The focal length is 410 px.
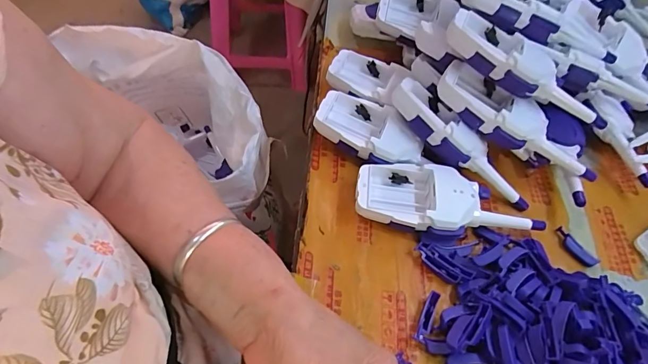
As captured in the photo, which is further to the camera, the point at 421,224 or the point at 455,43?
the point at 455,43

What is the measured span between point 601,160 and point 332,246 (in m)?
0.322

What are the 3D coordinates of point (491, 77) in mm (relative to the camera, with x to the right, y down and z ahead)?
(154, -97, 379)

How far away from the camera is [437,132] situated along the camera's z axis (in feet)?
1.247

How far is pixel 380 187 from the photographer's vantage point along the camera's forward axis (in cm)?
38.4

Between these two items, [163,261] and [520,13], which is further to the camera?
[520,13]

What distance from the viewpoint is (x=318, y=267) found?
0.348 meters

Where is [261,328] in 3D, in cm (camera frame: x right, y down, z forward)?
(-3.8, 8.8, 24.6)

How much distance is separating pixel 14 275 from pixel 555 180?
1.491 ft

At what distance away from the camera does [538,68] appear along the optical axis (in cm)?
37.3

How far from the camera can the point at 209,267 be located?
274 millimetres

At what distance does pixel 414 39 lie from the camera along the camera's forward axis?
1.539 feet

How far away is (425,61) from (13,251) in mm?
390

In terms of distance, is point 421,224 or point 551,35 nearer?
point 421,224

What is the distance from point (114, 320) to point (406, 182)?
266 millimetres

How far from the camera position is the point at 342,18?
1.768ft

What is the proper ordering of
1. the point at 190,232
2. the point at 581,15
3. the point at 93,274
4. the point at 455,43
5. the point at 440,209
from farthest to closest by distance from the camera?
the point at 581,15 → the point at 455,43 → the point at 440,209 → the point at 190,232 → the point at 93,274

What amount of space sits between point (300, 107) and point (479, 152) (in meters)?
1.097

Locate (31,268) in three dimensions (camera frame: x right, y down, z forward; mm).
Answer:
(-126, 37, 177)

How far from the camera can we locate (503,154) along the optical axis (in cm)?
44.5

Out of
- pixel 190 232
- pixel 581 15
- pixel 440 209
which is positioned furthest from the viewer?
pixel 581 15

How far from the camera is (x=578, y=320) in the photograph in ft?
0.975

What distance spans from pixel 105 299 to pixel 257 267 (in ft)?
0.287
